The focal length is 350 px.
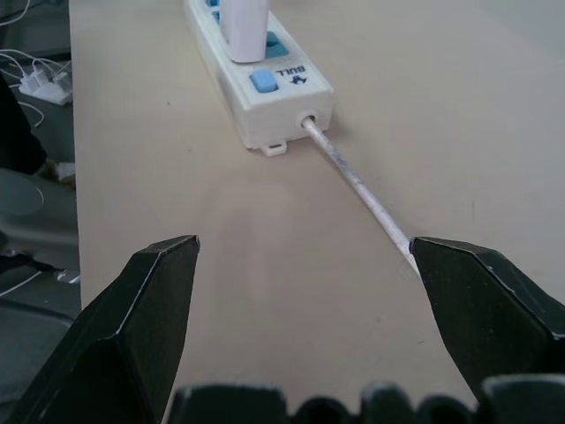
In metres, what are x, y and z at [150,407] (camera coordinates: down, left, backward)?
(0.036, 0.023, -0.063)

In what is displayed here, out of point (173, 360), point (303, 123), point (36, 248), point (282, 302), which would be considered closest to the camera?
point (173, 360)

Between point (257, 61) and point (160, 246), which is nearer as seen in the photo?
point (160, 246)

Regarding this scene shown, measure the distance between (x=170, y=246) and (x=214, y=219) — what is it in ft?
0.356

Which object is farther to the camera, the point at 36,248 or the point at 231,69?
the point at 36,248

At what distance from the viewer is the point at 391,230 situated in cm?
18.2

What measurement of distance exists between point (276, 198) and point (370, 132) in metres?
0.089

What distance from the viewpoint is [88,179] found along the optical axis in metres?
0.202

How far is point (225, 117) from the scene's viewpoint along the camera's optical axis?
0.244m

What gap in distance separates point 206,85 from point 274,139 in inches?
3.46

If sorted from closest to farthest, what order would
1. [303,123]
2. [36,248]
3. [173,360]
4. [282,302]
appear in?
[173,360], [282,302], [303,123], [36,248]

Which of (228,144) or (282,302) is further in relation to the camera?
(228,144)

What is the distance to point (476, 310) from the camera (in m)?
0.073

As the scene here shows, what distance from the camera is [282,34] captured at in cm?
24.3

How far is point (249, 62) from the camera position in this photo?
22.0cm

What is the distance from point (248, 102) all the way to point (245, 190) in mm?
50

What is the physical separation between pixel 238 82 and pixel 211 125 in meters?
0.042

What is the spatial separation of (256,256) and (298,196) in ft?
0.156

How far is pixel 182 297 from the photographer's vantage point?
0.282 ft

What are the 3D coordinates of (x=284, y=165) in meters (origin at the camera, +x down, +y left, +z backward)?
(-0.029, -0.004, -0.219)

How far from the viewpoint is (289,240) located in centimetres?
18.4

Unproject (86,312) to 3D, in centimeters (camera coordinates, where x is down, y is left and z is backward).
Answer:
(1.8, 3.5, -6.3)

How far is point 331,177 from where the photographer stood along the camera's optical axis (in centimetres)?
21.4
